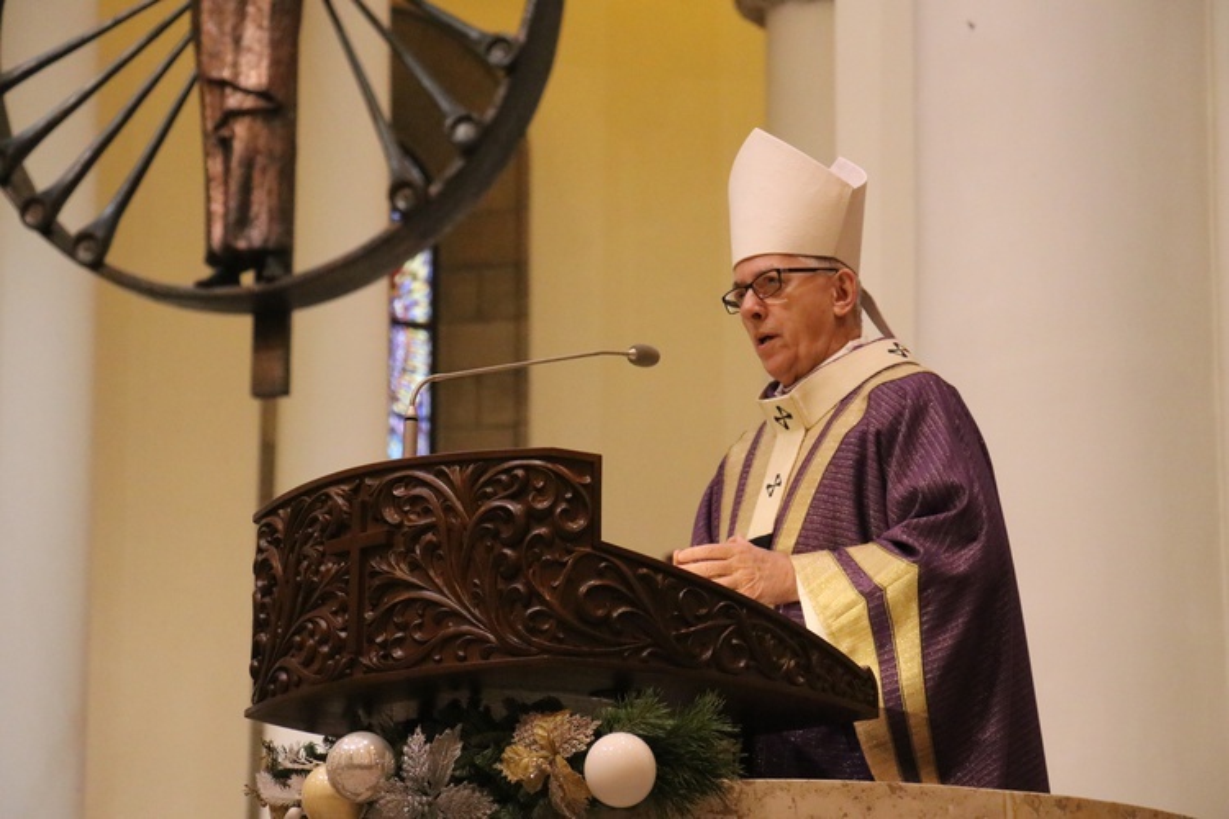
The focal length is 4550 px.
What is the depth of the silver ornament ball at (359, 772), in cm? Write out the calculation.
Opposite edges: (359, 731), (359, 804)
True span: about 10.2 cm
Apparent span = 804 - 731 = 73 px
Depth = focal length * true span / apparent span = 4550 * 10.2 / 73 = 635.8 cm
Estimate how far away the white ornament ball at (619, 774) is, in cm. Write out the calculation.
Opposite edges: (619, 731), (619, 808)
True span: about 10.4 cm
Apparent span = 808 - 731 = 77 px
Depth = focal length * true span / apparent span = 4550 * 10.4 / 77 = 614.5 cm
